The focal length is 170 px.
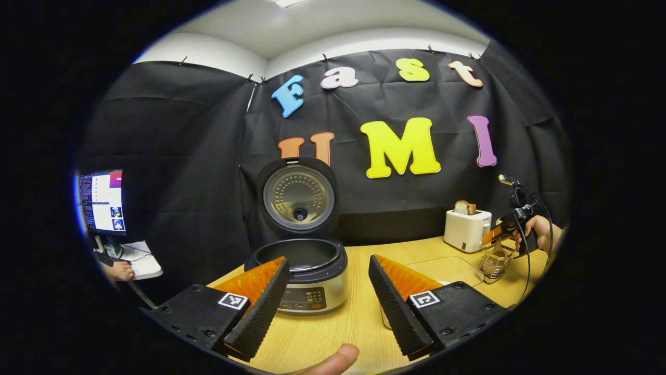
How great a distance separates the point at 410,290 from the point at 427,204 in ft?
2.148

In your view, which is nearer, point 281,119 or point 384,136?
point 384,136

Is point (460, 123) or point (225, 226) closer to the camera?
point (460, 123)

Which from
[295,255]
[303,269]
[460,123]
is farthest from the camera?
[460,123]

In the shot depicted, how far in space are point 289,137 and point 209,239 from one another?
0.781 meters

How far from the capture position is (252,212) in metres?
0.867

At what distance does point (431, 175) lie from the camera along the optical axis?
60.8cm

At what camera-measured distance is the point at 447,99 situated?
545 mm

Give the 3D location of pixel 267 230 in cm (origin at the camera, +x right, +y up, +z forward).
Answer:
(-36.9, -26.6, 85.6)

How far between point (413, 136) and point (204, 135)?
1089 mm

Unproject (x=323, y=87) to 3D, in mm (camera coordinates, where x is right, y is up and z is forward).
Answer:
(-50, 675, 796)

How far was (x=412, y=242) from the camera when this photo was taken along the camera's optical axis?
2.134 feet

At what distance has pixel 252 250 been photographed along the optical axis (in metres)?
0.857

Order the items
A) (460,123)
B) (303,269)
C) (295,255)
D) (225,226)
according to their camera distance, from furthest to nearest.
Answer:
(225,226) > (460,123) > (295,255) > (303,269)

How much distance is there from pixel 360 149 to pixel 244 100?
3.110 ft

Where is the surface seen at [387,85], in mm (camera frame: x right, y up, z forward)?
(284, 602, 653)

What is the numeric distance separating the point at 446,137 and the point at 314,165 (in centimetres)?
60.8

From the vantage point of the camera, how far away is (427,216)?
0.635 meters

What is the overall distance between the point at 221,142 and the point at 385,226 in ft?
3.380

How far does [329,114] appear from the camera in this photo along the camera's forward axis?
79.2cm

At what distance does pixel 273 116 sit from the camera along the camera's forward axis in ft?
3.011

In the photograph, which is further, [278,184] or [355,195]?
[355,195]

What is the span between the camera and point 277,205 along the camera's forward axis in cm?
42.9
